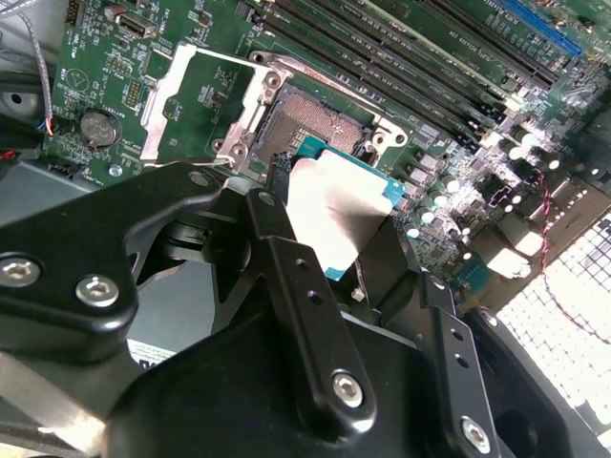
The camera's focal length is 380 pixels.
How far is the point at (543, 93) from where the picture was taken?
214 mm
Which object, the point at (473, 258) or the point at (218, 122), has more distance to the camera?
The point at (473, 258)
For this image, determine the depth of the point at (210, 184).
105 mm
dist the point at (341, 264) to the point at (235, 148)?
104 mm
Compute the depth of the point at (30, 85) in camera coordinates.
221 mm
